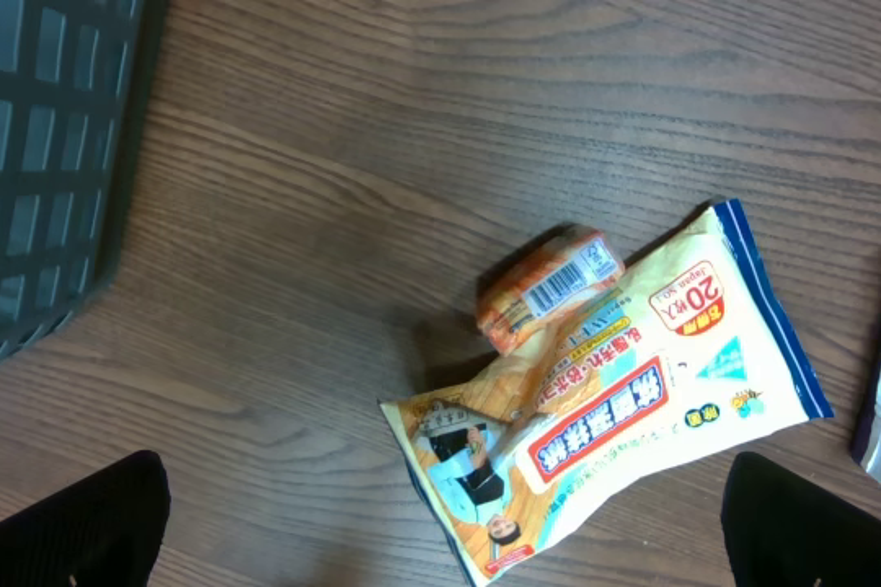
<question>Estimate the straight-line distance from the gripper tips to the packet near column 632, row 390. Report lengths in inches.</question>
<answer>8.3in.</answer>
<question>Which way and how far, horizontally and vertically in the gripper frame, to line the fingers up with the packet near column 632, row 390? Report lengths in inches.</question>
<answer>Right by 4.1in / down by 3.8in.</answer>
